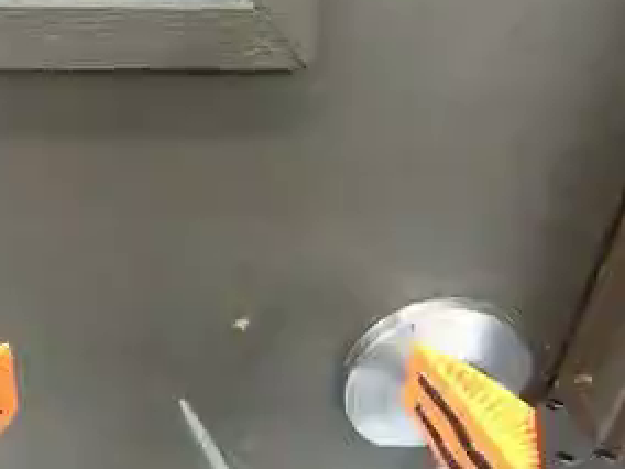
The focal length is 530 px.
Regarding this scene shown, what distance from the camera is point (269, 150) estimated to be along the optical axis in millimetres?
199

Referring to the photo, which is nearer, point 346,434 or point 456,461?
point 456,461

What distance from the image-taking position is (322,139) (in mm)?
201

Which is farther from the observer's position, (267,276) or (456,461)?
(267,276)

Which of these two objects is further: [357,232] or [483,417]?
[357,232]

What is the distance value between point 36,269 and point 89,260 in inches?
0.89

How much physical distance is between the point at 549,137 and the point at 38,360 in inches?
9.04

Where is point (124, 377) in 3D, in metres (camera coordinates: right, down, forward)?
(-0.087, 0.066, 0.230)

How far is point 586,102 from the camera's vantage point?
0.714ft

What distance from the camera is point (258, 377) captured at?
0.807ft

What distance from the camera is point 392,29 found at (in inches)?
7.46

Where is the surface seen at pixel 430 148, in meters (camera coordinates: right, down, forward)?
(0.042, -0.033, 0.213)

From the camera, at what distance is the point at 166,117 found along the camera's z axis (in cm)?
18.4

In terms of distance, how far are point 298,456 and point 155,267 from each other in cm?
13.1

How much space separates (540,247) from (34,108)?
0.211 meters

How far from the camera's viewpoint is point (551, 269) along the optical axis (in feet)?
0.822

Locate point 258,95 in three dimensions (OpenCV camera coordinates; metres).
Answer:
(-0.021, -0.050, 0.189)

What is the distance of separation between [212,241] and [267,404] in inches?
3.62

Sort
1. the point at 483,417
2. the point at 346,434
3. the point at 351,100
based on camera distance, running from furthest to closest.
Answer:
the point at 346,434, the point at 351,100, the point at 483,417

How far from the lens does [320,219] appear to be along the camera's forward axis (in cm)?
21.7

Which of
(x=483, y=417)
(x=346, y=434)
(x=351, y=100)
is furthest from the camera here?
(x=346, y=434)

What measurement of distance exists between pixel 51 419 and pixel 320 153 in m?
0.177

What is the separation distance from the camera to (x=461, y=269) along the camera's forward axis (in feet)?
0.794
